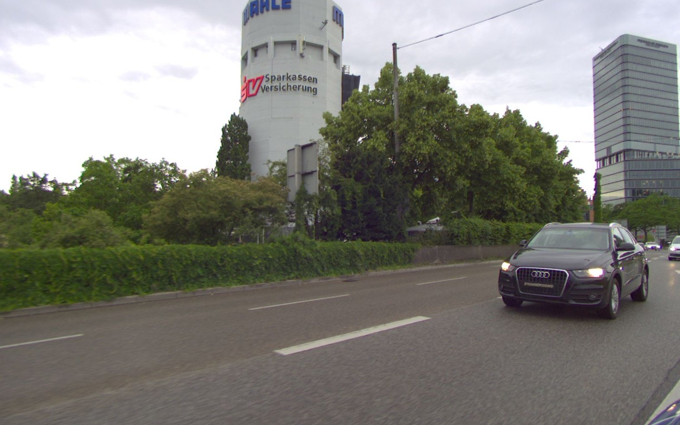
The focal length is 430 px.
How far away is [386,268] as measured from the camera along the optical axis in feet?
55.1

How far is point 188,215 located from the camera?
508 inches

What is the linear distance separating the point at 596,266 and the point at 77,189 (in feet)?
159

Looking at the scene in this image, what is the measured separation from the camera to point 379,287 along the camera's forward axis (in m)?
11.8

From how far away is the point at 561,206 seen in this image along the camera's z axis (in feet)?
151

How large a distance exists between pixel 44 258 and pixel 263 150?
49.6 m

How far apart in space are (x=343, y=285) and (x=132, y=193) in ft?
125

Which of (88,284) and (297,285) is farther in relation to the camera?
(297,285)

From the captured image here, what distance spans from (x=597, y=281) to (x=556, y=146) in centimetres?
3786

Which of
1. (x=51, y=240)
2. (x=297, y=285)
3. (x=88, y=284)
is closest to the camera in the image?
(x=88, y=284)

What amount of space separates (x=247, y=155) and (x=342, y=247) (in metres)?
44.1

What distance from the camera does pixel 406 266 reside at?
18.0 metres

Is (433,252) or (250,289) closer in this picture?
(250,289)

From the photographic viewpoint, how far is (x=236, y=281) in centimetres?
1215

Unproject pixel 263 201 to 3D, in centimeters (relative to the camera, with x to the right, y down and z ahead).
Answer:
(-264, -37, 1452)

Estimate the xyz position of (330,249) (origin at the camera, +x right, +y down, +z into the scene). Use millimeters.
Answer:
(-364, 1286, 15257)

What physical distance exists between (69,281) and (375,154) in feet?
47.1

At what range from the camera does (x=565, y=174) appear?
151 ft

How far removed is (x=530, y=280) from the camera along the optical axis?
7.54m

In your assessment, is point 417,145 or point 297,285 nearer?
point 297,285

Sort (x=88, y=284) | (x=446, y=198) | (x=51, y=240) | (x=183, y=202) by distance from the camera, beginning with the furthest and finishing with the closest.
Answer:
(x=446, y=198)
(x=183, y=202)
(x=51, y=240)
(x=88, y=284)

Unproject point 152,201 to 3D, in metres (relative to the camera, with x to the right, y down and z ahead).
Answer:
(-6.06, -0.34, 13.43)

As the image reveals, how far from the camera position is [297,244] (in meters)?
14.1
